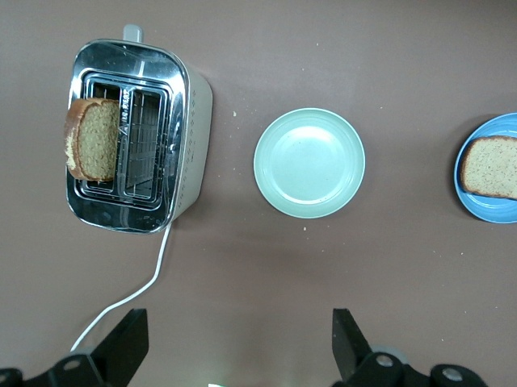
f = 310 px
(1) Which half of the photo should I crop off to remove the bread slice seen at (92, 118), left or right?
Solution: Left
(2) Would the test x > width / 2 evaluate to true for the bread slice seen at (92, 118)?
Solution: No
